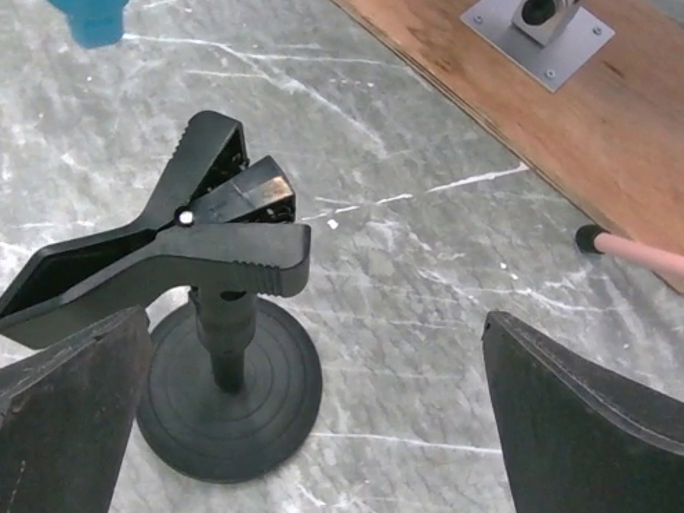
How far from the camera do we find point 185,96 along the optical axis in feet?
1.434

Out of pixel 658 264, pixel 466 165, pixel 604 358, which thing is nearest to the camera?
pixel 658 264

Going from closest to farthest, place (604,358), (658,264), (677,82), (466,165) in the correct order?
1. (658,264)
2. (604,358)
3. (466,165)
4. (677,82)

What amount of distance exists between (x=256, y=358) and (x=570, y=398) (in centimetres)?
28.1

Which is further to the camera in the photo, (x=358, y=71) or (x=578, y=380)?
(x=358, y=71)

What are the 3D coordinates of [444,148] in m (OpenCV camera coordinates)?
(0.077, -0.081, 0.452)

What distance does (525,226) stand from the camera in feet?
1.426

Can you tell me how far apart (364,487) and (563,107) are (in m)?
0.323

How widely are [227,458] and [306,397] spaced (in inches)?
2.20

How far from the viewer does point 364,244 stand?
0.409 m

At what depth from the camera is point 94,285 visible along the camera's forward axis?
15.2cm

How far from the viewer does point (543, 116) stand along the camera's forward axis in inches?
18.30

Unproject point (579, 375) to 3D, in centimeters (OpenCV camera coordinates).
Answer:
(4.0, 2.0, 10.1)

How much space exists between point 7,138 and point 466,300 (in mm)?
330

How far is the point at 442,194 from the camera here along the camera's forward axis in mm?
435

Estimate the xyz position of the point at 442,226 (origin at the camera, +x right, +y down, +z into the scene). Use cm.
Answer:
(7.1, -2.2, 42.4)

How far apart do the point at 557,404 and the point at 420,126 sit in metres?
0.379

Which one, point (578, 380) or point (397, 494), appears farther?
point (397, 494)

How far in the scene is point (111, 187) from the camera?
0.398m

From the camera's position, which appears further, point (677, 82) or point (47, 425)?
point (677, 82)

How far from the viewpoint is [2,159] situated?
0.395 metres

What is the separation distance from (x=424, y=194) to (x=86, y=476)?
1.139 feet

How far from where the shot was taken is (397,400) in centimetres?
36.8
